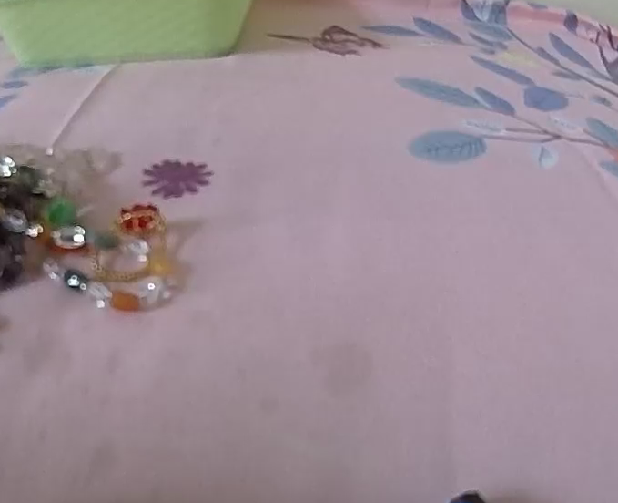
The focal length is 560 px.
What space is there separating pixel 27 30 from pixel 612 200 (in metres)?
0.311

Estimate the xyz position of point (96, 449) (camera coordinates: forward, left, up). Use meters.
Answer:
(0.114, 0.047, -0.044)

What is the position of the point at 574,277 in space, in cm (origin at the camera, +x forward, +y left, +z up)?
(17.6, -9.1, -0.5)

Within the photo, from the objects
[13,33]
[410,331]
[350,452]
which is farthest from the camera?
[13,33]

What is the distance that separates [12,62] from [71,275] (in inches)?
9.39

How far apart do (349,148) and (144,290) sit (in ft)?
0.360

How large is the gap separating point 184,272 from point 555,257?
12.5cm

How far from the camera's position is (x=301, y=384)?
134 mm

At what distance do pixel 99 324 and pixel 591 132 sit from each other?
0.875 feet

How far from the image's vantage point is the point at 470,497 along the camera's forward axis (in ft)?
0.330

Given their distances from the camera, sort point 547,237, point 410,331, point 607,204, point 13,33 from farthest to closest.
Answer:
point 13,33
point 607,204
point 547,237
point 410,331

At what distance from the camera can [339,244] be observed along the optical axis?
0.578 feet

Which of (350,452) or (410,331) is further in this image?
(410,331)

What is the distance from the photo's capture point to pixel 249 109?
249mm

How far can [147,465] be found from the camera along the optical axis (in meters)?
0.113

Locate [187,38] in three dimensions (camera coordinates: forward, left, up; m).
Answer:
(0.296, 0.063, 0.122)

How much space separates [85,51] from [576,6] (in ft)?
1.389

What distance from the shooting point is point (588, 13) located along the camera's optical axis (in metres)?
0.449

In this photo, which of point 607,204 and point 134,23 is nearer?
point 607,204

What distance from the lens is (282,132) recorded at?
0.233 metres

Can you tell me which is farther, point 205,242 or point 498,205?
point 498,205

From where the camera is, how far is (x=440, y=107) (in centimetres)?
27.0

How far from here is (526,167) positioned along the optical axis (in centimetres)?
23.0
